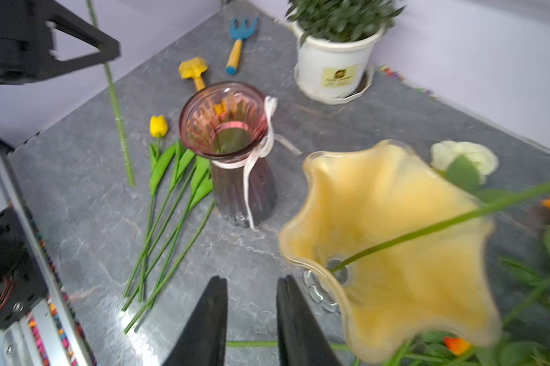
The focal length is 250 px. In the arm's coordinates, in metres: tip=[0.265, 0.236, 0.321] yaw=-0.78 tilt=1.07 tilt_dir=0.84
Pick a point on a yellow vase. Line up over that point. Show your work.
Yellow vase: at (416, 287)
Where the gripper would land: (270, 323)
Gap right in the image ≈ 0.125 m
Gap up in the image ≈ 0.018 m
Image right, in the arm's axes = (cos(yaw), sin(yaw)) = (cos(-0.78), sin(-0.78)) = (0.711, -0.703)
Image up, in the arm's axes = (-sin(yaw), cos(yaw)) = (0.703, 0.711)
Move = gap right · image right + gap up · image up = 0.125 · (0.711, -0.703) + 0.018 · (0.703, 0.711) = (0.102, -0.075) m
New position = tip + move = (0.265, 0.236) + (0.102, -0.075) = (0.367, 0.161) m
Length of the move = √(0.102² + (-0.075)²) = 0.127 m
Lined up before moving (within 0.02 m)? 0.127 ≥ 0.02, so no
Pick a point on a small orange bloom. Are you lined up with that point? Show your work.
Small orange bloom: at (456, 347)
Where the gripper would land: (270, 323)
Gap right in the image ≈ 0.220 m
Gap up in the image ≈ -0.023 m
Image right, in the arm's axes = (cos(yaw), sin(yaw)) = (cos(-0.78), sin(-0.78)) = (0.711, -0.703)
Image up, in the arm's axes = (-sin(yaw), cos(yaw)) = (0.703, 0.711)
Move = gap right · image right + gap up · image up = 0.220 · (0.711, -0.703) + (-0.023) · (0.703, 0.711) = (0.140, -0.171) m
New position = tip + move = (0.265, 0.236) + (0.140, -0.171) = (0.405, 0.065) m
Length of the move = √(0.140² + (-0.171)²) = 0.221 m
Lined up (within 0.02 m)? 0.221 ≥ 0.02, so no
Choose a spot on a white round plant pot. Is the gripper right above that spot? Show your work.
White round plant pot: at (331, 63)
Where the gripper would land: (270, 323)
Gap right in the image ≈ 0.127 m
Gap up in the image ≈ 0.365 m
Image right, in the arm's axes = (cos(yaw), sin(yaw)) = (cos(-0.78), sin(-0.78)) = (0.711, -0.703)
Image up, in the arm's axes = (-sin(yaw), cos(yaw)) = (0.703, 0.711)
Move = gap right · image right + gap up · image up = 0.127 · (0.711, -0.703) + 0.365 · (0.703, 0.711) = (0.347, 0.170) m
New position = tip + move = (0.265, 0.236) + (0.347, 0.170) = (0.612, 0.406) m
Length of the move = √(0.347² + 0.170²) = 0.386 m
Lined up (within 0.02 m)? 0.386 ≥ 0.02, so no
